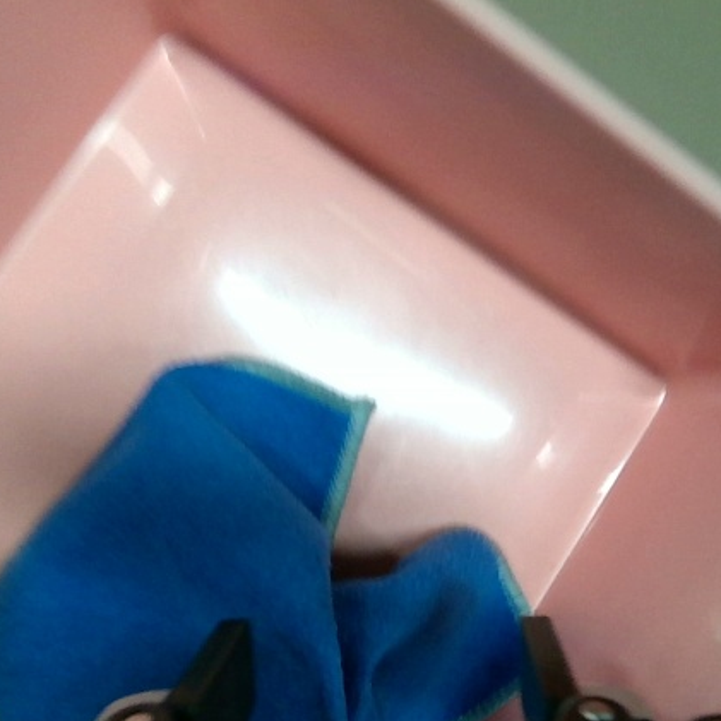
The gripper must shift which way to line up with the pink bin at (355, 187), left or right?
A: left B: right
A
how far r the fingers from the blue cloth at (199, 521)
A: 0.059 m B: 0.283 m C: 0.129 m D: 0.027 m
A
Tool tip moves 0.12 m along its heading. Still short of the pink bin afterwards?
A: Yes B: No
B
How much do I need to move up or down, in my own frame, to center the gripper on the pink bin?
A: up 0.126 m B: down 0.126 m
A
